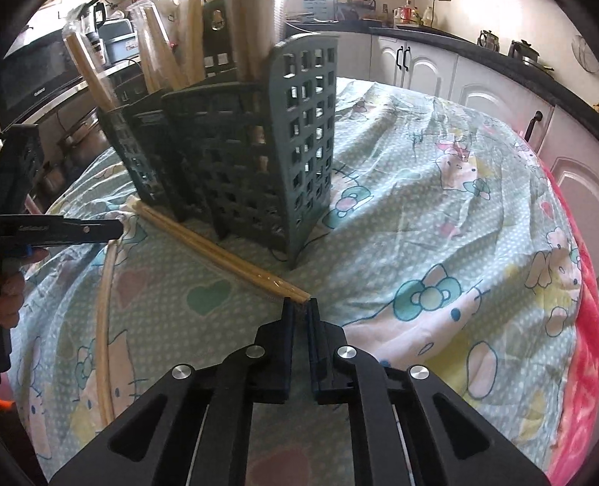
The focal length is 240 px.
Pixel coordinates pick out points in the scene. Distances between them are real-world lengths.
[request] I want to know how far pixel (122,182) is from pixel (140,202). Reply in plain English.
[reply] The distance separating pixel (122,182) and pixel (140,202) is roughly 9.4 centimetres.
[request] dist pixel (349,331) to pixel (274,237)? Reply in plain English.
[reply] In the real scene, pixel (349,331) and pixel (274,237) are separated by 6.8 centimetres, point to point.
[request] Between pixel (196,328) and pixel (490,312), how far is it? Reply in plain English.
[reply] Measured in 3D, the distance from pixel (490,312) to pixel (196,328) is 17.8 centimetres.
